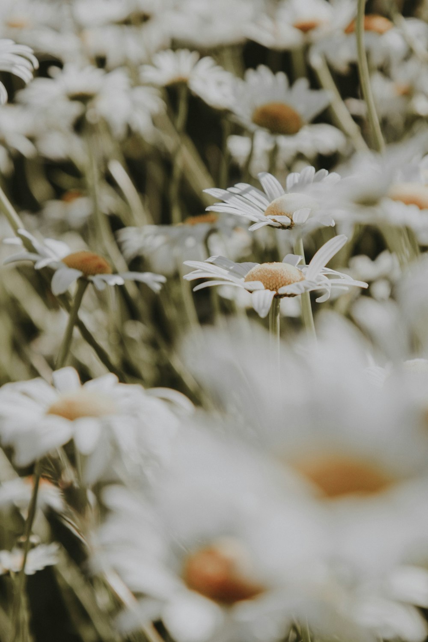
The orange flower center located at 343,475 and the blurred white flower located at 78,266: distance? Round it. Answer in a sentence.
Going straight from the orange flower center located at 343,475 to the blurred white flower located at 78,266 covers 0.15m.
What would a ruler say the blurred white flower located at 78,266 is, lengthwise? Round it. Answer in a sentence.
Along its longest axis, the blurred white flower located at 78,266 measures 0.05m.
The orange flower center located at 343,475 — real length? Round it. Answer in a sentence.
The estimate for the length of the orange flower center located at 343,475 is 0.02m.
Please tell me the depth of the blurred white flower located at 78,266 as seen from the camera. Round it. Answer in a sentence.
In this image, the depth of the blurred white flower located at 78,266 is roughly 0.32m.
